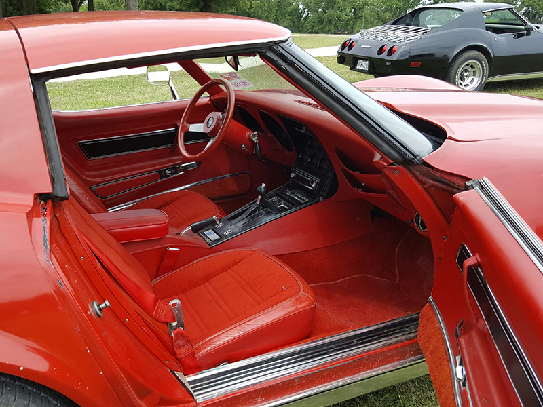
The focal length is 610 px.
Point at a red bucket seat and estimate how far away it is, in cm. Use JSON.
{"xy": [215, 296], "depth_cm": 181.5}
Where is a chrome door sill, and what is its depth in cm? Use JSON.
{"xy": [301, 358], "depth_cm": 161.7}
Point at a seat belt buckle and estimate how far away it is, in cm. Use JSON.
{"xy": [177, 315], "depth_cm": 150.5}
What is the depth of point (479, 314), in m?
1.391
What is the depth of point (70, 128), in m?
2.419
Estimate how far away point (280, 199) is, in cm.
239.1
